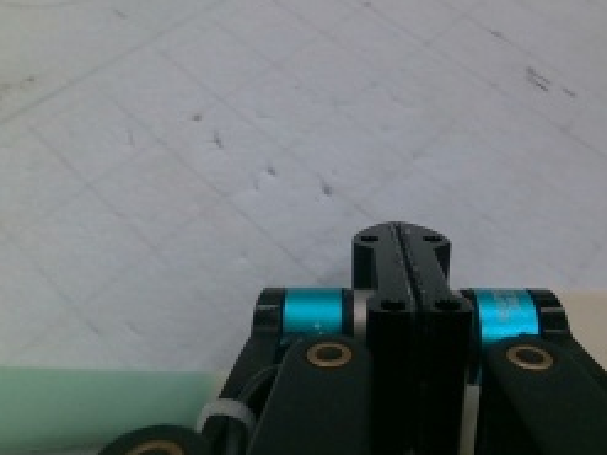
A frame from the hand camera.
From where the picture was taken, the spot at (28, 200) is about 124 millimetres away.
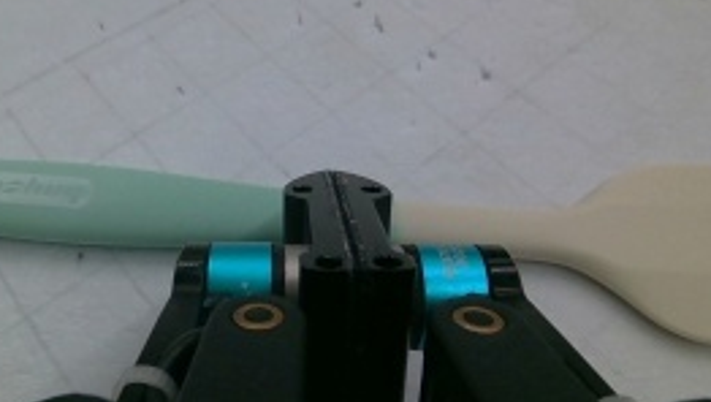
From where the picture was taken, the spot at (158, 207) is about 106 millimetres away.
